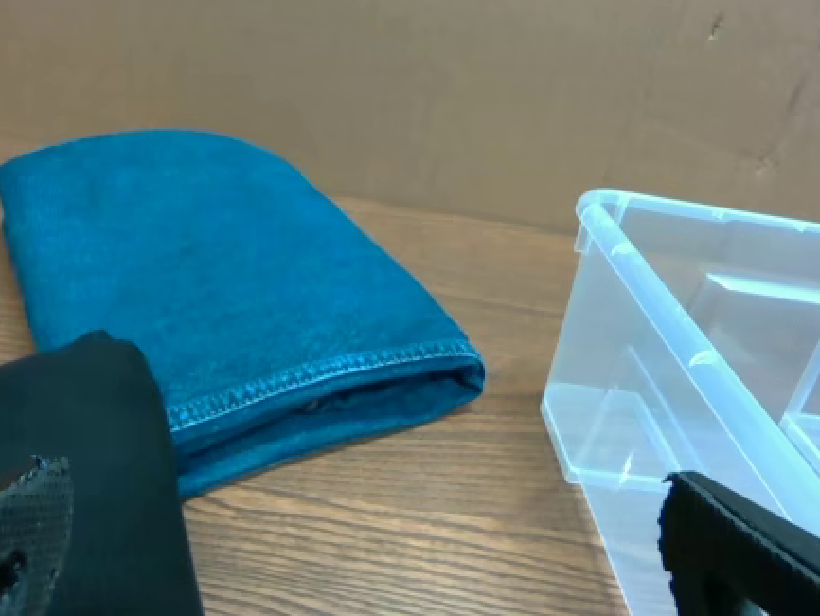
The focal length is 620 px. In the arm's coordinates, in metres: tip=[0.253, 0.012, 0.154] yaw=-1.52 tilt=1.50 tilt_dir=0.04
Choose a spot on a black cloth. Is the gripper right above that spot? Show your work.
Black cloth: at (65, 404)
Where the gripper would land: below the image
Offset right in the image ≈ -0.095 m
Offset up in the image ≈ 0.111 m
Image right, in the arm's axes = (cos(yaw), sin(yaw)) = (cos(-1.52), sin(-1.52)) = (0.051, -0.999)
Image up, in the arm's axes = (-sin(yaw), cos(yaw)) = (0.999, 0.051)
Move = offset right × image right + offset up × image up = -0.095 × (0.051, -0.999) + 0.111 × (0.999, 0.051) = (0.106, 0.101) m
New position = tip + move = (0.253, 0.012) + (0.106, 0.101) = (0.359, 0.113) m
Distance to move = √(0.106² + 0.101²) = 0.146 m
Lined up (within 0.02 m)? 0.146 ≥ 0.02, so no
